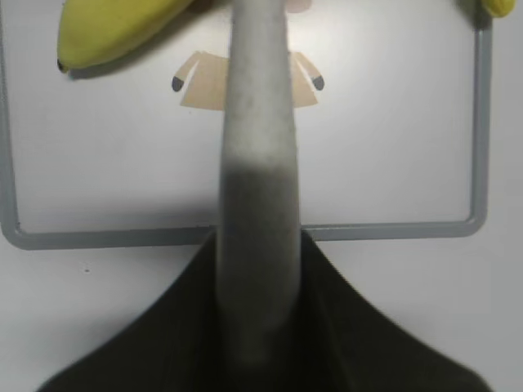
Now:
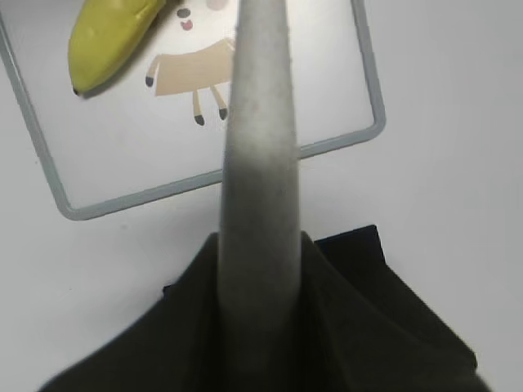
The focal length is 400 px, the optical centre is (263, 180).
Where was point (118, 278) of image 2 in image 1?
[61, 340]
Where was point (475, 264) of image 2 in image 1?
out of view
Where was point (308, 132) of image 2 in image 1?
[378, 205]
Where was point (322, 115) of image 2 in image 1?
[404, 187]
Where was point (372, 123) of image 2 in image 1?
[466, 217]
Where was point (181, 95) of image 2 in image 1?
[218, 112]
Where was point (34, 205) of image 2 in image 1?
out of view
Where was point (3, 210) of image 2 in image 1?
out of view
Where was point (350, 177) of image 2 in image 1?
[417, 278]
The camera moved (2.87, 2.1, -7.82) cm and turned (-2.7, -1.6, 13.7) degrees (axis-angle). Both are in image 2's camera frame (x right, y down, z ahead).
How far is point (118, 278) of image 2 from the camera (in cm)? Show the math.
Same point in image 1: (61, 340)
Lens distortion: small
Corrected for the turn = (61, 340) rotated by (2.7, 1.6, -13.7) degrees = (118, 357)
Disparity in y = 357 - 278 = 79 px
Pixels from centre = 357 - 180 = 177 px
Depth = (focal length * move down - pixels from centre * move ahead) / disparity = (400 * 2.1 - 177 * (-7.82)) / 79 = (840 - (-1384.14)) / 79 = 2224.14 / 79 = 28.2 cm
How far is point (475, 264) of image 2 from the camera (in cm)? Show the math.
Same point in image 1: out of view, so can't triangulate
Depth: about 29.1 cm
